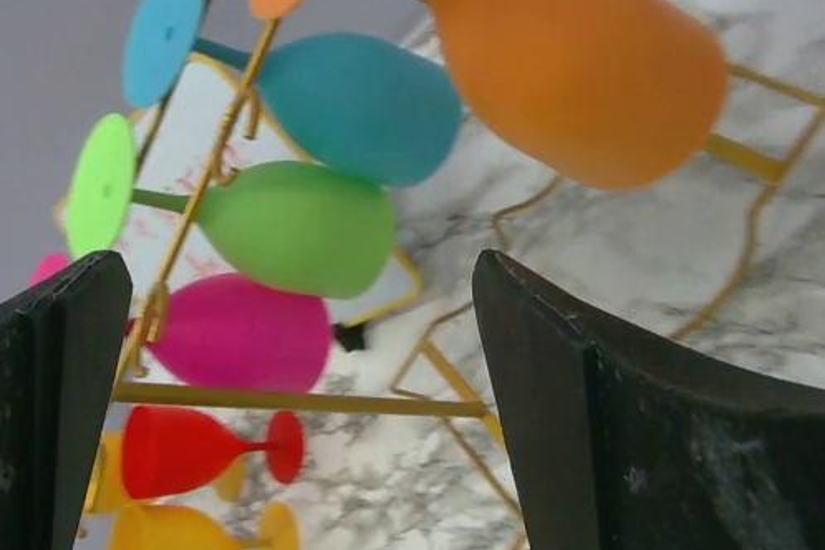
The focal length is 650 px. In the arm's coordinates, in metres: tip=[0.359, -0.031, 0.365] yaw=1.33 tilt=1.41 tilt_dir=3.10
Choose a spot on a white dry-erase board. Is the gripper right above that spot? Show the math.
White dry-erase board: pixel (206, 91)
Where the gripper would land: (819, 384)
Offset right in the image ≈ -0.289 m
Offset up in the image ≈ 0.245 m
Image right, in the arm's axes = (cos(yaw), sin(yaw)) = (cos(1.33), sin(1.33)) = (0.238, 0.971)
Image up, in the arm's axes = (-sin(yaw), cos(yaw)) = (-0.971, 0.238)
Move = offset right × image right + offset up × image up = -0.289 × (0.238, 0.971) + 0.245 × (-0.971, 0.238) = (-0.307, -0.222) m
Goal = tip + move = (0.359, -0.031) + (-0.307, -0.222) = (0.052, -0.253) m
Length of the move = √((-0.307)² + (-0.222)²) = 0.379 m
Lined up (within 0.02 m)? 0.379 ≥ 0.02, so no
